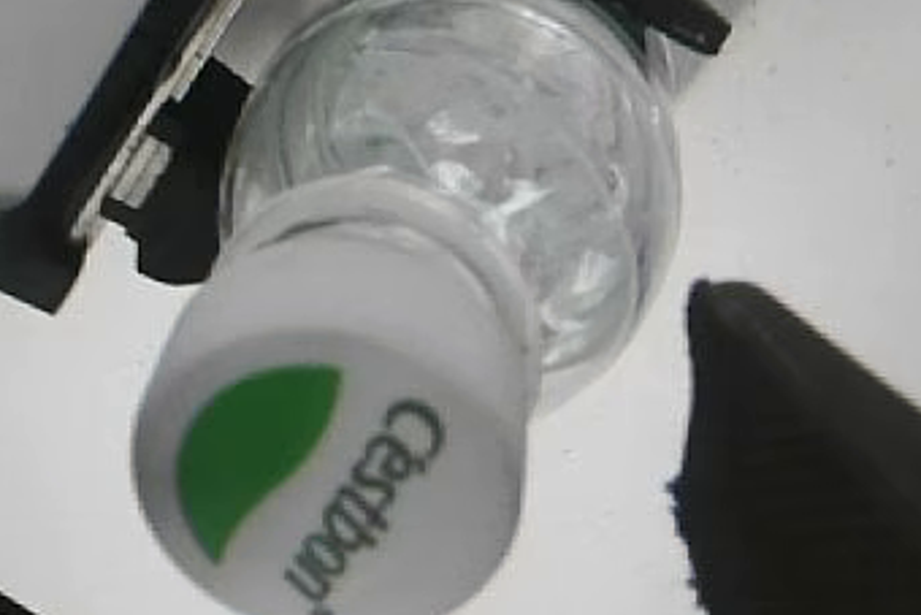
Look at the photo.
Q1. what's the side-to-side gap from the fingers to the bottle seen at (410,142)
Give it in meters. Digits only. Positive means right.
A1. 0.01

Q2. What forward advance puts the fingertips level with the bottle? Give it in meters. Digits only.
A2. 0.03

